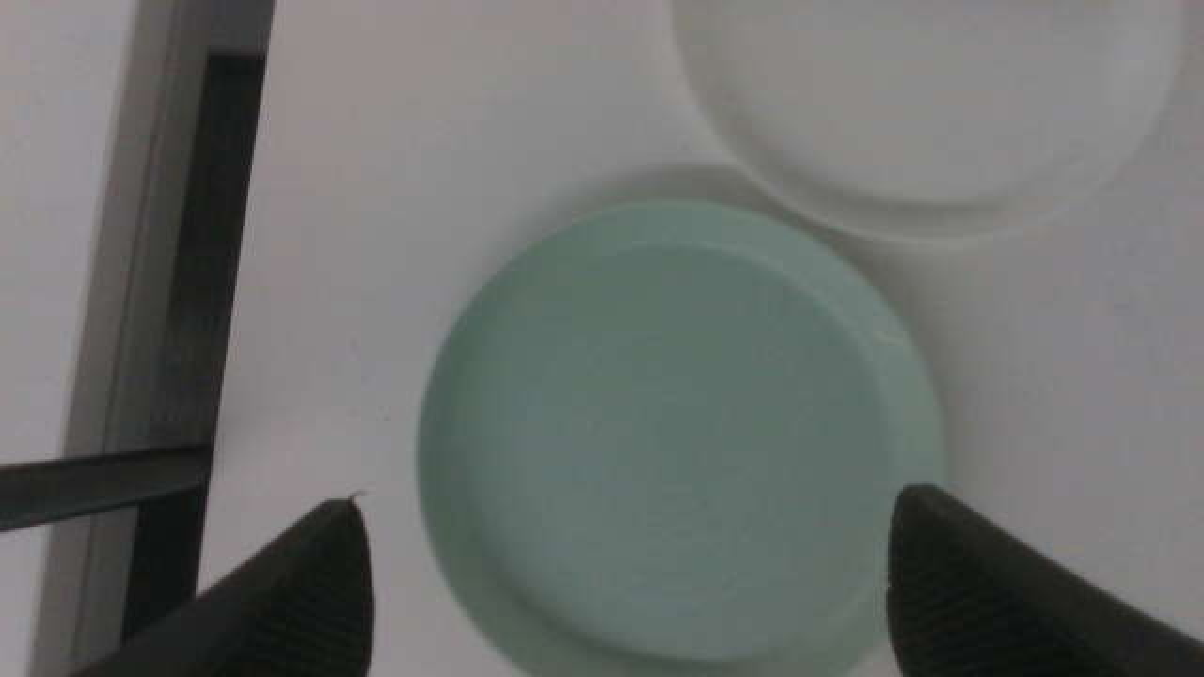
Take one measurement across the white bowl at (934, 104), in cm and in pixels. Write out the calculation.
Physical span ≈ 16.3 cm
Opposite edges: (712, 119), (1156, 119)
Apparent span = 1156 − 712 = 444 px
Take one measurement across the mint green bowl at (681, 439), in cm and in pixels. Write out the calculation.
Physical span ≈ 18.6 cm
Opposite edges: (418, 439), (943, 439)
Apparent span = 943 − 418 = 525 px
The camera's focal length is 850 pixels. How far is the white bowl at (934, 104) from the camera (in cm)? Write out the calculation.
Depth = focal length × physical span ÷ apparent span = 850 × 16.3 ÷ 444 = 31.2 cm
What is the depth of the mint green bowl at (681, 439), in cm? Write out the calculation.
Depth = focal length × physical span ÷ apparent span = 850 × 18.6 ÷ 525 = 30.1 cm
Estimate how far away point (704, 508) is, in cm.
30.9
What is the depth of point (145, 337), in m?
0.329
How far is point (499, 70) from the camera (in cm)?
33.6
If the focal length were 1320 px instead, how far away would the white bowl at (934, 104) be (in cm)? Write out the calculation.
Depth = focal length × physical span ÷ apparent span = 1320 × 16.3 ÷ 444 = 48.5 cm
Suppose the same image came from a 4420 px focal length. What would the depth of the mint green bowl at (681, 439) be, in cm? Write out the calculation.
Depth = focal length × physical span ÷ apparent span = 4420 × 18.6 ÷ 525 = 156.6 cm
